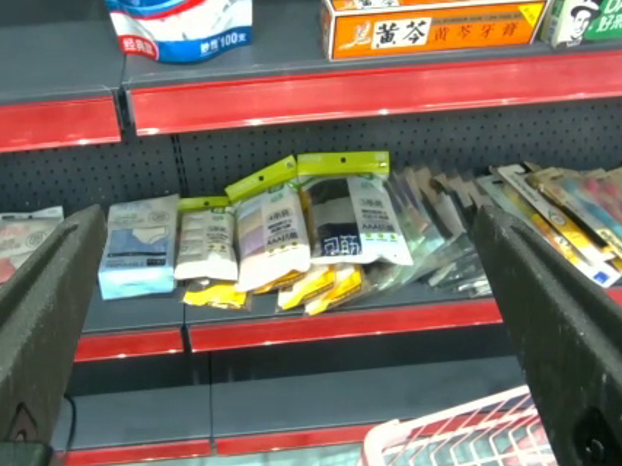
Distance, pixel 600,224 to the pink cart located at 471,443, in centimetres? 47.2 cm.
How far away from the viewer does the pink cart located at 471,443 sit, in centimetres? 97.7 cm.
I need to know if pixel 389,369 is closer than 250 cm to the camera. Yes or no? Yes.
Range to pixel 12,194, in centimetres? 80.9 cm.
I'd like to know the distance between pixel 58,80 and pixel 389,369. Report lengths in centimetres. 92.5 cm.
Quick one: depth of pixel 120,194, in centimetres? 84.7 cm.
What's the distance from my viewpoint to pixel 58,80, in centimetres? 39.3 cm.
